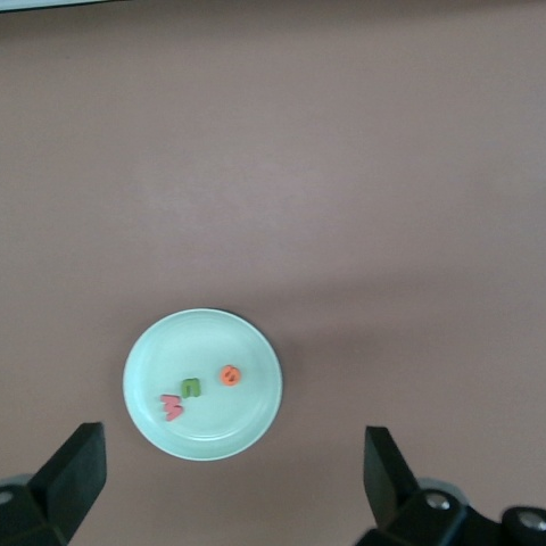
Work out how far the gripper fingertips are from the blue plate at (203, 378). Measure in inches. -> 16.7 in.
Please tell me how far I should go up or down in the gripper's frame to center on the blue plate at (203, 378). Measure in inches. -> Down by 4.8 in.
